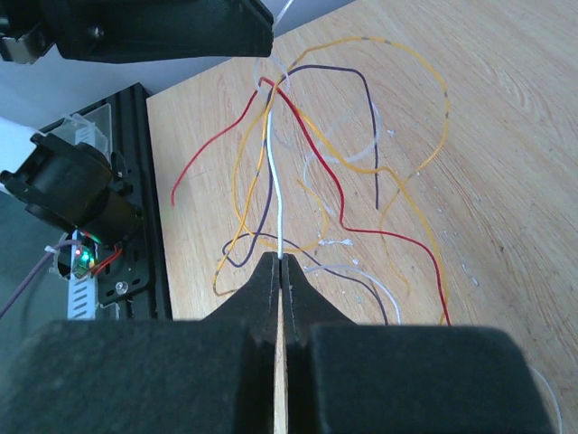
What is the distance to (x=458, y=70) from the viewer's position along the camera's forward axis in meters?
0.445

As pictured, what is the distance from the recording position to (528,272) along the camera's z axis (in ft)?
1.019

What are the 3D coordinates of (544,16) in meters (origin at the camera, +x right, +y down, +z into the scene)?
(0.323, -0.258, 0.448)

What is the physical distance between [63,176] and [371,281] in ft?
1.043

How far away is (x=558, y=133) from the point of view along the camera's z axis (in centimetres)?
36.6

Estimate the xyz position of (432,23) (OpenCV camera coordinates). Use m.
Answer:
(0.202, -0.280, 0.502)

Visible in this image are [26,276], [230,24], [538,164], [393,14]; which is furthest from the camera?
[393,14]

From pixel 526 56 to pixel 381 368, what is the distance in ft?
1.729

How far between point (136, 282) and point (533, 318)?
0.404 metres

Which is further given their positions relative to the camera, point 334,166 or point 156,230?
point 156,230

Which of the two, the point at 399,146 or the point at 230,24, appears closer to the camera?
the point at 230,24

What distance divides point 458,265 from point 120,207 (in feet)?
1.242

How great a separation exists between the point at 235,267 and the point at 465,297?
234mm

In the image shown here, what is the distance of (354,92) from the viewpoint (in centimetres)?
47.8

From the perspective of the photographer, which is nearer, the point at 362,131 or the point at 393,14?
the point at 362,131

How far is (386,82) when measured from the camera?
18.51 inches

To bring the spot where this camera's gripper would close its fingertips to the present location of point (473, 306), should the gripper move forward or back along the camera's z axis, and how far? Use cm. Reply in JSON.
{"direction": "forward", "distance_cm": 16.1}

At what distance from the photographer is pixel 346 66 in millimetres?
508

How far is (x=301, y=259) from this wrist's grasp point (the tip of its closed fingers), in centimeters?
23.3

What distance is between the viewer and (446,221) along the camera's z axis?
0.355m

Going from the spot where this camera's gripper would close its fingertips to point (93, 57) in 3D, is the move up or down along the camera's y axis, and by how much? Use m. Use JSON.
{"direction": "up", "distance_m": 0.084}

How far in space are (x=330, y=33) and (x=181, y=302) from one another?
1.497 feet

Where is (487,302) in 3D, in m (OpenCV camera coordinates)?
(0.172, 0.073, 0.309)

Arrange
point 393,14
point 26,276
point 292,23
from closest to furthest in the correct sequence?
point 26,276
point 393,14
point 292,23

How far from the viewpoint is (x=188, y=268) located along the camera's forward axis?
1.363 feet

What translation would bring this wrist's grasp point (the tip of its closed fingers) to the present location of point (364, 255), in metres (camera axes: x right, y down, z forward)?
(0.081, 0.019, 0.213)

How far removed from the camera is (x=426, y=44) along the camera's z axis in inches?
19.04
